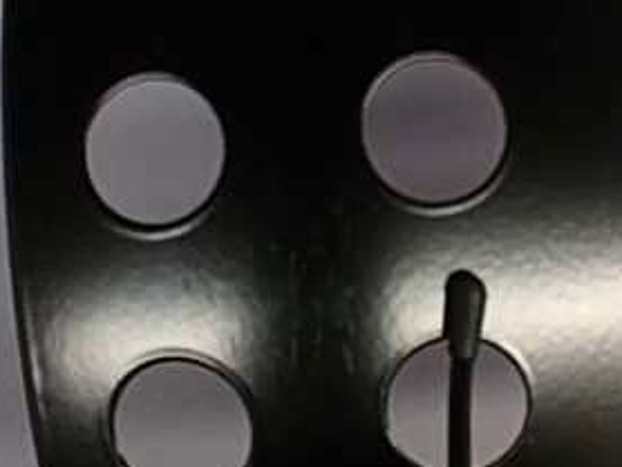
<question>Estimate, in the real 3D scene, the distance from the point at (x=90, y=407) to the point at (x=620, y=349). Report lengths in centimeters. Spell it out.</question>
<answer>eight centimetres</answer>
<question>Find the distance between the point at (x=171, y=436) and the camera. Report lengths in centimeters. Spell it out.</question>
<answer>twelve centimetres</answer>
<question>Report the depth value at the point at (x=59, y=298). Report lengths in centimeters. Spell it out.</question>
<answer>twelve centimetres</answer>
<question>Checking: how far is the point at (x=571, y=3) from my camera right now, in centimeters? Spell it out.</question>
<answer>eleven centimetres</answer>
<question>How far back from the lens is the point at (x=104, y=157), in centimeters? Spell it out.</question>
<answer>twelve centimetres</answer>
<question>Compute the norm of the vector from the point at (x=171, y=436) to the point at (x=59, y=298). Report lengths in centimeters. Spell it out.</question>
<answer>three centimetres</answer>
